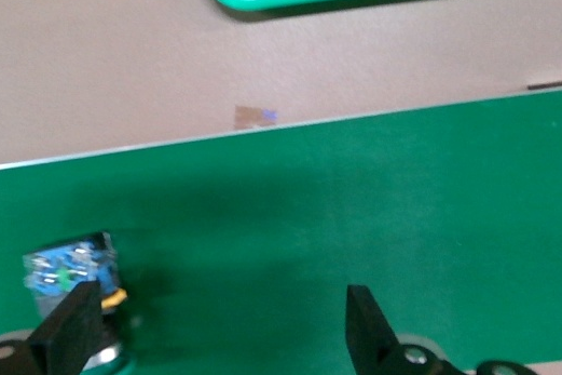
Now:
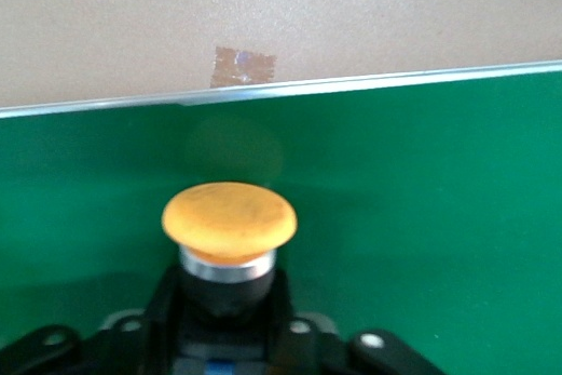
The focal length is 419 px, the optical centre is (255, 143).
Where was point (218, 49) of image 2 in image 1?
[237, 107]
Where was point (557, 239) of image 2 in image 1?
[460, 215]
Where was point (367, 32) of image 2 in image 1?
[338, 91]
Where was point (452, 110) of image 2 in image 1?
[380, 135]
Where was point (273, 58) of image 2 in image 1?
[275, 111]
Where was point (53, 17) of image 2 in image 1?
[126, 92]
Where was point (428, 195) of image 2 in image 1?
[372, 189]
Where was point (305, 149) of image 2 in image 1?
[292, 163]
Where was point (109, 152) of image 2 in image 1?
[173, 171]
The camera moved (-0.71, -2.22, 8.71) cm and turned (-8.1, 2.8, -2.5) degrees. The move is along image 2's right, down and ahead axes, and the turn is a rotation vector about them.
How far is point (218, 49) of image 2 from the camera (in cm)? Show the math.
Match in image 1: (237, 107)
Lens distortion: small
Corrected for the turn = (237, 107) rotated by (8.1, -2.8, 2.5) degrees = (219, 45)
Shift in y = 45 - 49 = -4 px, too small to triangulate
Depth ≈ 20.0 cm
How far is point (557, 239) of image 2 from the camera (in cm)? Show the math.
Match in image 1: (460, 215)
Lens distortion: small
Corrected for the turn = (460, 215) rotated by (8.1, -2.8, 2.5) degrees = (430, 162)
Shift in x = 430 - 557 = -127 px
Pixels from centre = 430 - 255 = 175 px
Depth = (focal length * move right - pixels from centre * move ahead) / shift = (419 * (-0.71) - 175 * 8.71) / (-127) = (-297.49 - 1524.25) / (-127) = -1821.74 / (-127) = 14.3 cm
